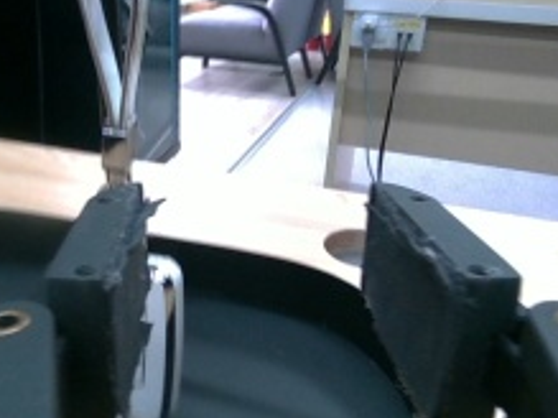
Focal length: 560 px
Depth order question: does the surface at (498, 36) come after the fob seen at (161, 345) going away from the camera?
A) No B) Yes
B
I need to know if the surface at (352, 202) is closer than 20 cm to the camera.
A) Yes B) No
B
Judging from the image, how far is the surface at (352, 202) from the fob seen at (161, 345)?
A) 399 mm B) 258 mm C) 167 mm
B
